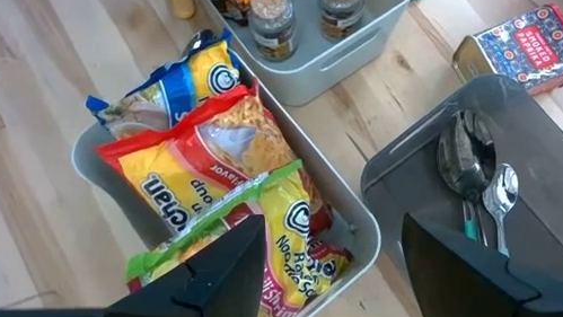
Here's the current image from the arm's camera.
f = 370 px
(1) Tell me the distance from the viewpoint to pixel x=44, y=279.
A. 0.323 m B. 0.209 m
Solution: A
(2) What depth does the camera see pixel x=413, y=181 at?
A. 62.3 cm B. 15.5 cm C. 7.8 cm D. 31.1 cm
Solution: D
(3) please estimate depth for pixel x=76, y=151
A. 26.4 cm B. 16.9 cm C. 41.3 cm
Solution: A
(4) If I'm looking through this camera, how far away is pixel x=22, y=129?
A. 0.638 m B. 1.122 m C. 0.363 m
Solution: C
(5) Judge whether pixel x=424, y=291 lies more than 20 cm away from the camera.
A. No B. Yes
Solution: A
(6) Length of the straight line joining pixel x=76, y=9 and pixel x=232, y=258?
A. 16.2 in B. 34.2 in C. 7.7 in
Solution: A
